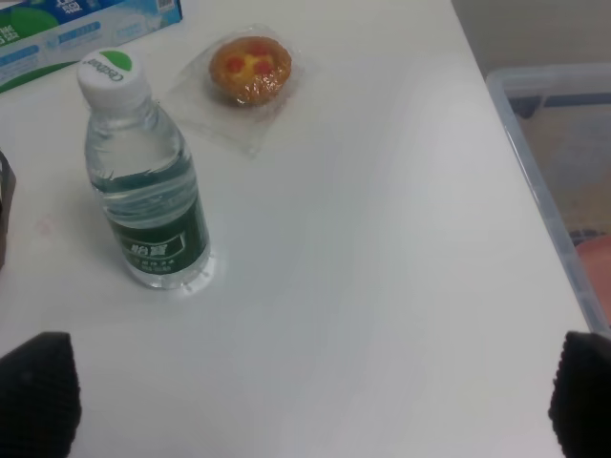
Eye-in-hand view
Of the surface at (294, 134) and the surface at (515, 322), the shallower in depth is the surface at (515, 322).
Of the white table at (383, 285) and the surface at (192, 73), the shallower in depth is the white table at (383, 285).
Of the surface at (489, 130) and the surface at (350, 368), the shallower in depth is the surface at (350, 368).
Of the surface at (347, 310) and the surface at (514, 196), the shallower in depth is the surface at (347, 310).
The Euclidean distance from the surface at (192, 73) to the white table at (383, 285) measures 29 cm.
